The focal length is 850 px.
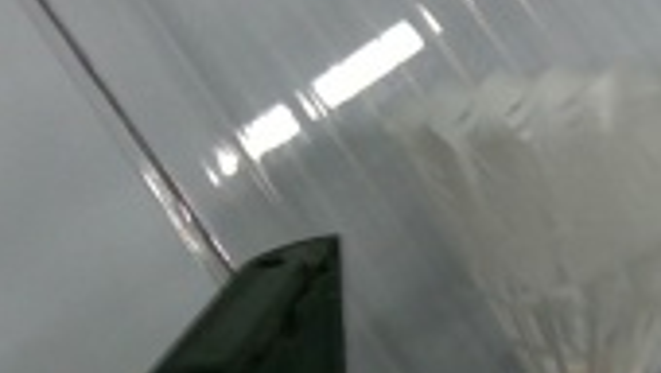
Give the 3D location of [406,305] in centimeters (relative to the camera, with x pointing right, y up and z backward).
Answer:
(1.7, -2.6, -18.5)

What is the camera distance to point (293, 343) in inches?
3.44

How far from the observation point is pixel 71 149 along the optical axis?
206 millimetres

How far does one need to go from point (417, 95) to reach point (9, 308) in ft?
0.336

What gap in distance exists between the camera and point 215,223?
0.197 meters

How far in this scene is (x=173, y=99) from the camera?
0.203 metres

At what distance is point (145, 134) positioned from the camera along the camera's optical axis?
0.203 m

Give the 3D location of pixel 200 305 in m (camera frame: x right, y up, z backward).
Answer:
(-0.028, -0.027, -0.195)

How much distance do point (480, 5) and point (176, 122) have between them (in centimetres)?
7.3

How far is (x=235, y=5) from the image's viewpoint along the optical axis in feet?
0.669

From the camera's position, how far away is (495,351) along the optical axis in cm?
18.0

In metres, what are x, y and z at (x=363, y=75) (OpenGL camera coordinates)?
(0.008, 0.025, -0.196)

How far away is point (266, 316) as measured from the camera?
87 millimetres

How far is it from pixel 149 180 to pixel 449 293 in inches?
2.82

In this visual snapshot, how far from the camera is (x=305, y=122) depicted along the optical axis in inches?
7.73

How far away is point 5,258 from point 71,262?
15 mm
